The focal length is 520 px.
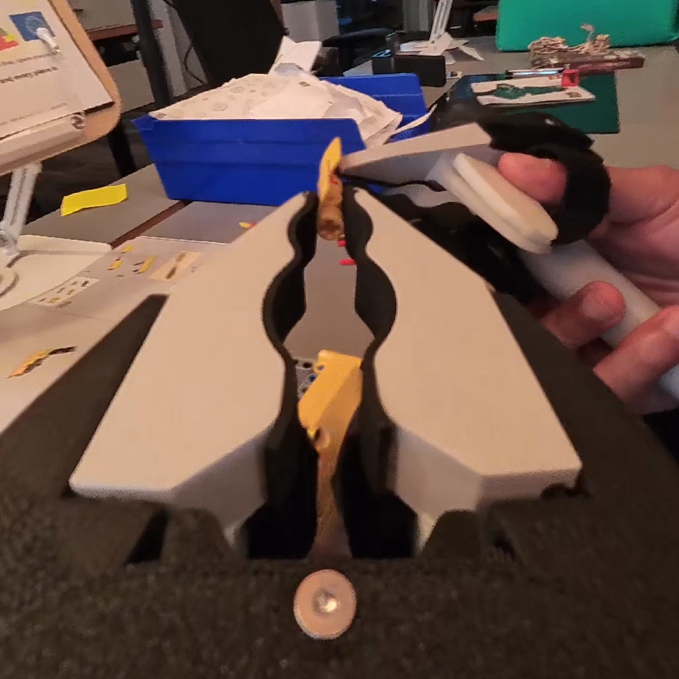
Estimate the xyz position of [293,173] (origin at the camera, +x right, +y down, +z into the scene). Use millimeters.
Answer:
(-49, -178, 523)

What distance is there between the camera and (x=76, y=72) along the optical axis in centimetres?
43.2

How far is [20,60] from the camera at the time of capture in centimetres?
39.6

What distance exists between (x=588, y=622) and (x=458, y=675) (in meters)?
0.014

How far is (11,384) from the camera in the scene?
0.319 metres

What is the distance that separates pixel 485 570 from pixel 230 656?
0.025 metres

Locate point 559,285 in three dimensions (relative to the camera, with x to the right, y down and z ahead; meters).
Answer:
(0.088, -0.024, 0.207)

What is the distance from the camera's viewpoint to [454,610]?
0.181ft

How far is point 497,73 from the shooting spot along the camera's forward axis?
3.363 ft

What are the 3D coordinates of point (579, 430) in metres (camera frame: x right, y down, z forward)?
(0.033, 0.011, 0.075)

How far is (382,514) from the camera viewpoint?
0.813 feet

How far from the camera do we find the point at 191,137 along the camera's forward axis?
0.538 m

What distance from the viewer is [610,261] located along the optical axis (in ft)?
0.712

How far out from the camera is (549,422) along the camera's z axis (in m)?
0.075
